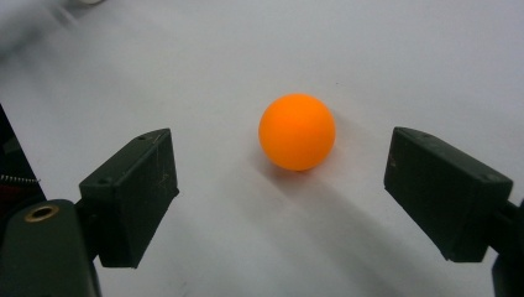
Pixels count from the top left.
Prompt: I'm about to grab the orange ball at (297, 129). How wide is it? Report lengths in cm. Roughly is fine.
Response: ~4 cm

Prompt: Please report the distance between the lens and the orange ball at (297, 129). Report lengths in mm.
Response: ~128 mm

